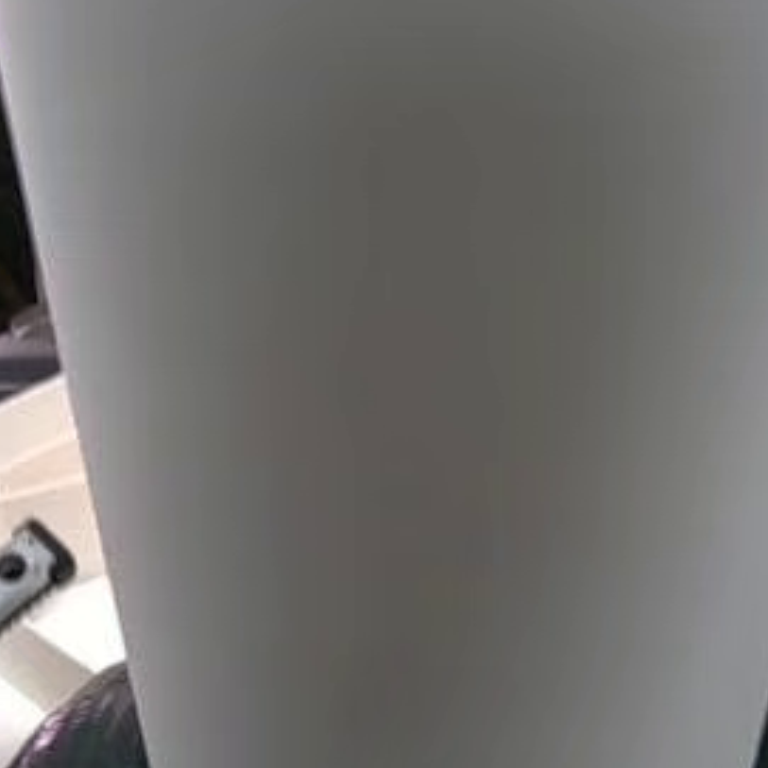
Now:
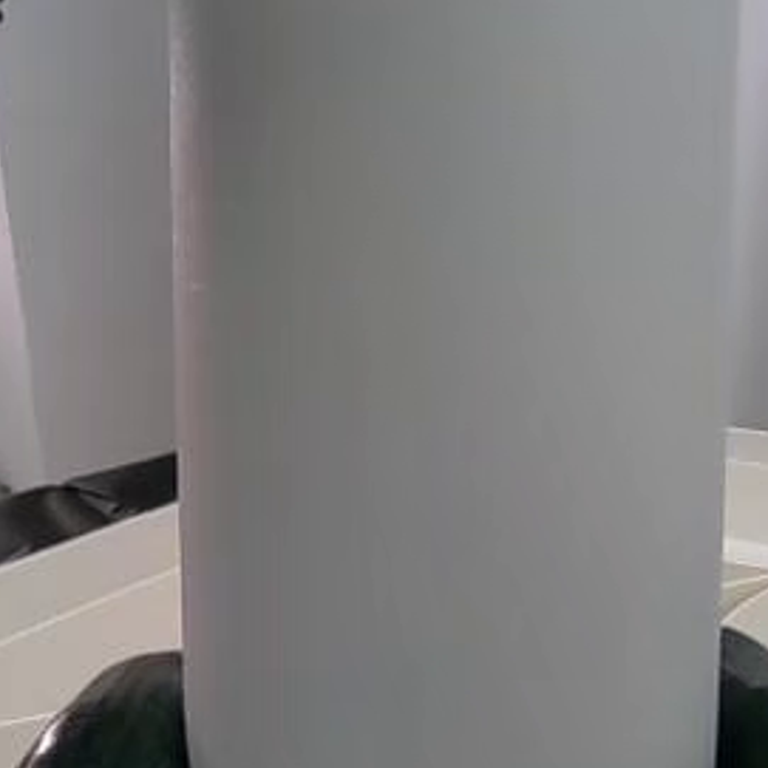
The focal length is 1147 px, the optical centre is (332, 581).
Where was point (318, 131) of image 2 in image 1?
out of view
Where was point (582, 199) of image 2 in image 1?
out of view
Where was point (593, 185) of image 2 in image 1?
out of view
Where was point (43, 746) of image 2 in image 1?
on the gripper
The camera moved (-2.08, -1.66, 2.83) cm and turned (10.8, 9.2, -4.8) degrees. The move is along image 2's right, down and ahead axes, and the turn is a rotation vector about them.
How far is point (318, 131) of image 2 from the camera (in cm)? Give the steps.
Match in image 1: out of view, so can't triangulate
Estimated depth ≈ 6.3 cm
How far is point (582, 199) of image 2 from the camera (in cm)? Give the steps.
Match in image 1: out of view, so can't triangulate
Estimated depth ≈ 6.4 cm
